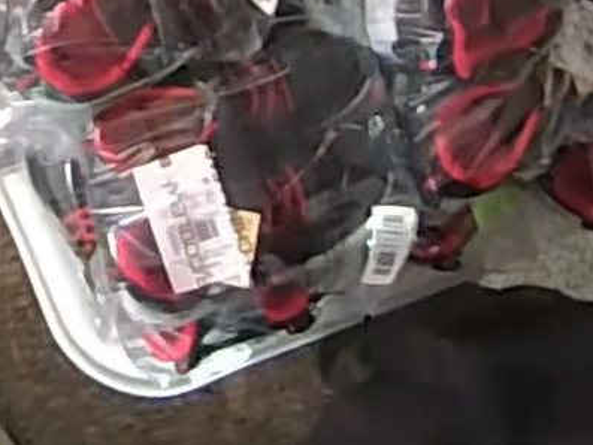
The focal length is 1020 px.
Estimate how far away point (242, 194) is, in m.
0.600
